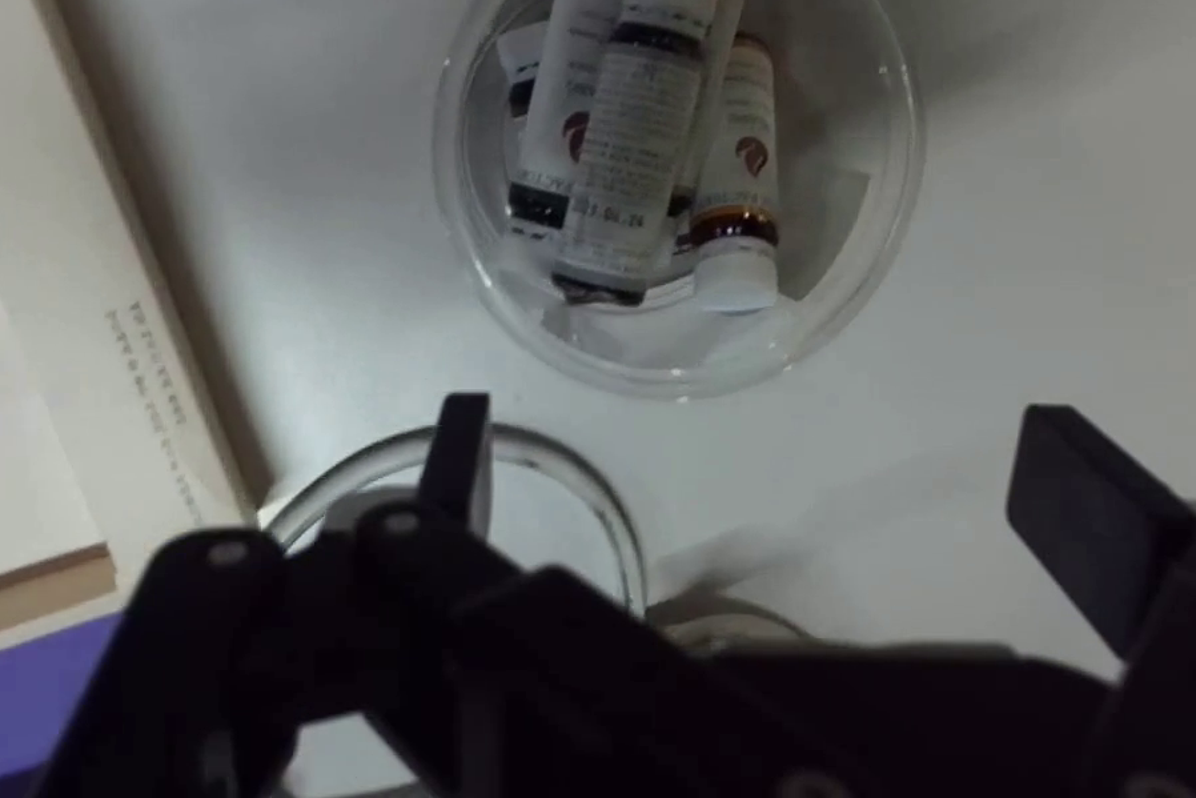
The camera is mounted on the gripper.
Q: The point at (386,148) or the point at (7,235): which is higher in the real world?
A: The point at (7,235)
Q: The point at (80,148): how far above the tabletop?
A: 29 millimetres
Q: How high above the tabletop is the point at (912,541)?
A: 0 millimetres
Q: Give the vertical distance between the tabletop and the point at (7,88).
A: 29 millimetres
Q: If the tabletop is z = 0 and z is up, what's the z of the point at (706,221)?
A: 48 millimetres
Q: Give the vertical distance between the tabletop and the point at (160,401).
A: 31 millimetres
